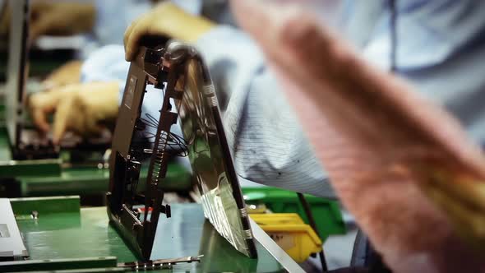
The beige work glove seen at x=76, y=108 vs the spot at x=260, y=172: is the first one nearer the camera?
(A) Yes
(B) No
B

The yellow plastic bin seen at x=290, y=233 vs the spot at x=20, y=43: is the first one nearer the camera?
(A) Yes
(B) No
A

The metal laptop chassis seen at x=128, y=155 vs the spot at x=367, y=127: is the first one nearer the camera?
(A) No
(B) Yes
A

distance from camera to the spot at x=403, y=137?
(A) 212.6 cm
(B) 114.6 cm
B

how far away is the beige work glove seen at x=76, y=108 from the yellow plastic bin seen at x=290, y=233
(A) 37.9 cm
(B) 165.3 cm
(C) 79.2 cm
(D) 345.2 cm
C

